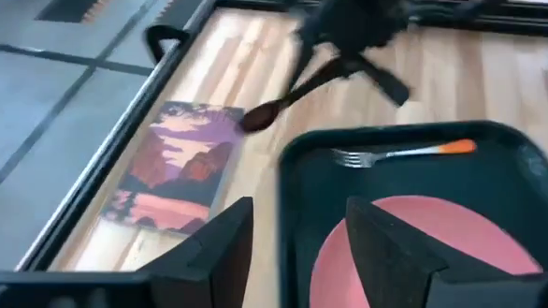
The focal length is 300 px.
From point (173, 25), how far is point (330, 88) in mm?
326

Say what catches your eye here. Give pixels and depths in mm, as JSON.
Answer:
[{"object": "fork", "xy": [396, 154], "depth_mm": 438}]

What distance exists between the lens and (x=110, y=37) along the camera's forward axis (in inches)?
81.84

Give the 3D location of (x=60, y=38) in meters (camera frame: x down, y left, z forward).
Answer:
(-0.808, 1.502, 2.129)

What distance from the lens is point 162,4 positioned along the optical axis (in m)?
2.260

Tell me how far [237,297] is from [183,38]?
0.605m

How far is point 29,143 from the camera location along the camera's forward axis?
1.629 meters

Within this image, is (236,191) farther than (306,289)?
Yes

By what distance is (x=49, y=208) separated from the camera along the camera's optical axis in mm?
1401

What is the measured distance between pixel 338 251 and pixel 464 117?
0.972 ft

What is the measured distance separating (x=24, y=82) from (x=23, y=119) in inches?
13.25

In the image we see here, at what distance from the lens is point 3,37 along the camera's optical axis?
2199mm

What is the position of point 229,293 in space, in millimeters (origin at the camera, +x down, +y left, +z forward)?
(32, 10, 69)

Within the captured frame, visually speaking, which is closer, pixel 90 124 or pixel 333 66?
pixel 333 66

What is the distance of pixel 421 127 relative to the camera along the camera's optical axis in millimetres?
439

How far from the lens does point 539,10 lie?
55.8 cm

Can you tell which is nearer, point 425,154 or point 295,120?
point 425,154

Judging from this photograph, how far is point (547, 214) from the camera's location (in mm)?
369
